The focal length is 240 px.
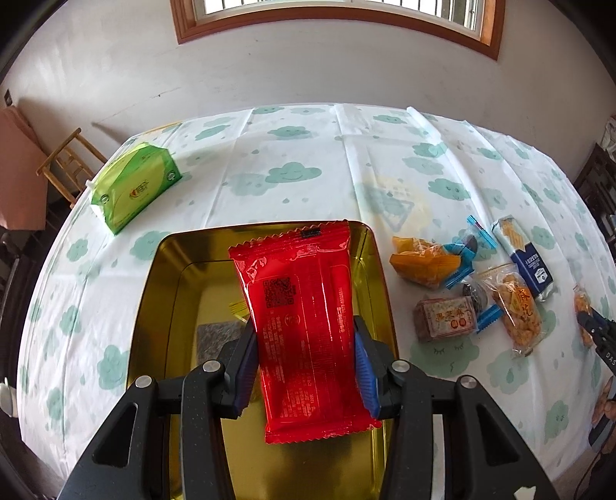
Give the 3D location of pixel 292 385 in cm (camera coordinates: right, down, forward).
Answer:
(-0.7, 5.7, 9.8)

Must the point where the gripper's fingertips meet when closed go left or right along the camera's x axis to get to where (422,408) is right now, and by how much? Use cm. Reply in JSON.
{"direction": "right", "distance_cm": 3.5}

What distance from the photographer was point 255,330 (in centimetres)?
10.2

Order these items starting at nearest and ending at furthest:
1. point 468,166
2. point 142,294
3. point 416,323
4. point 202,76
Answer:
point 142,294 < point 416,323 < point 468,166 < point 202,76

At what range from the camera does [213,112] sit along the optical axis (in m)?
0.973

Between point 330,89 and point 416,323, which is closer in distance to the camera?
point 416,323

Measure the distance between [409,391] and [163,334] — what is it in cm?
18.7

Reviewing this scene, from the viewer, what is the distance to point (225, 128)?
37.9 cm

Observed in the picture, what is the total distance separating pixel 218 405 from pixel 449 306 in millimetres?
174

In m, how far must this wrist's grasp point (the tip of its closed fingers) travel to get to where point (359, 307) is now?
0.069

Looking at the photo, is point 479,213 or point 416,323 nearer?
point 416,323

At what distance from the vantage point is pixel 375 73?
80.0 cm

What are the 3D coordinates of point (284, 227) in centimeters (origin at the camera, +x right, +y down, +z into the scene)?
(-1.7, -2.6, 17.8)

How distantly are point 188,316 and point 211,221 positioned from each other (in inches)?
4.38

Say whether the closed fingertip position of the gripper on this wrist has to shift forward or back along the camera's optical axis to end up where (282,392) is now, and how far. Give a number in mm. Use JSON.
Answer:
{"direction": "back", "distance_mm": 33}

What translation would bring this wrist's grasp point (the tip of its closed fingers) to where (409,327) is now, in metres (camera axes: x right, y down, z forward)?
(0.086, 0.020, 0.048)

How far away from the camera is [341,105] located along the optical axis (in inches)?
16.28

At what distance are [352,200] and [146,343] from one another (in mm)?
245

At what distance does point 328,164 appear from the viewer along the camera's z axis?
296 mm

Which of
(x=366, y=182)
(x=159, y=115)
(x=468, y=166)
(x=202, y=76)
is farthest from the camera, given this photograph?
(x=159, y=115)

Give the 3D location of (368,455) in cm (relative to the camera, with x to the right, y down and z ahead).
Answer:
(4.5, 14.3, 12.6)

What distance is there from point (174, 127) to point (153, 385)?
56.8cm

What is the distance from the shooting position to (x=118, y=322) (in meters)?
0.186

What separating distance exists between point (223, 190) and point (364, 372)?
0.268 m

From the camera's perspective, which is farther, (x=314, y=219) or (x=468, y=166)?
(x=468, y=166)

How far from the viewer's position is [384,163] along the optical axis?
0.972 ft

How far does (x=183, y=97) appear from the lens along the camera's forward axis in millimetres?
868
